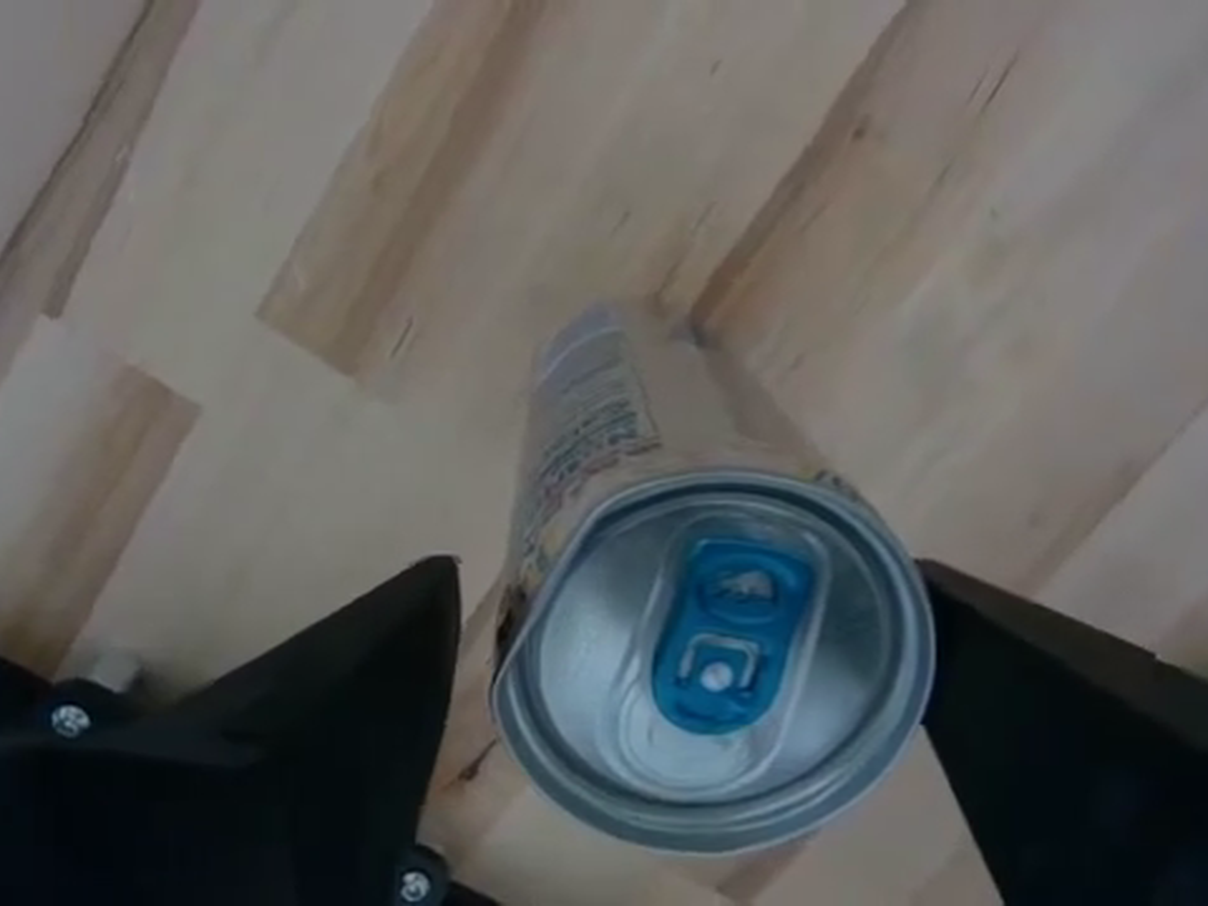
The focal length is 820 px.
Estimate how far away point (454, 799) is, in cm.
26.0
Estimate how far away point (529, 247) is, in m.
0.210
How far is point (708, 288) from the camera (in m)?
0.214
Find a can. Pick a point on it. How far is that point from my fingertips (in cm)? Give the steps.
Where the fingertips would meet: pixel (697, 603), depth ≈ 11.0 cm
Can: pixel (713, 675), depth ≈ 9.2 cm
Ahead = object depth - fingertip depth = 9.2 - 11.0 = -1.8 cm
Right of the fingertips ≈ 0.0 cm
Down from the fingertips ≈ 0.5 cm
Straight-line distance = √(ahead² + right² + down²) = √((-1.8)² + 0.0² + 0.5²) = 1.9 cm
